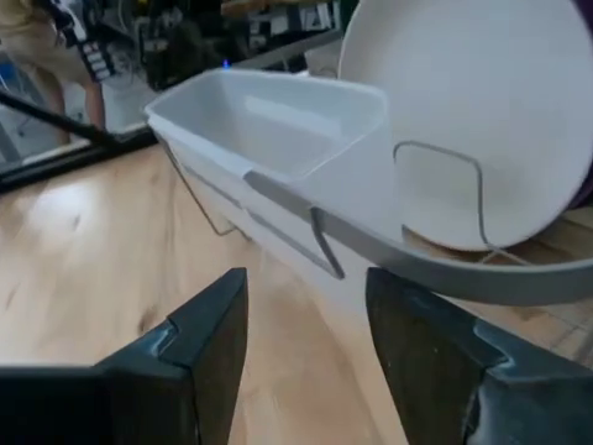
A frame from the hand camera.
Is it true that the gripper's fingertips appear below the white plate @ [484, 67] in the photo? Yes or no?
Yes.
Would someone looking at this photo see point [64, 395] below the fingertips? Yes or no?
Yes.
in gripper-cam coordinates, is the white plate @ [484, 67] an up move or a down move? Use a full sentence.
In this camera frame, the fingers aim at the white plate once they move up.
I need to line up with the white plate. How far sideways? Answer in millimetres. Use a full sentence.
In the left-right direction, the white plate is displaced from the claw by 123mm right.
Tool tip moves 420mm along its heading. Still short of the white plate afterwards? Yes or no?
No.
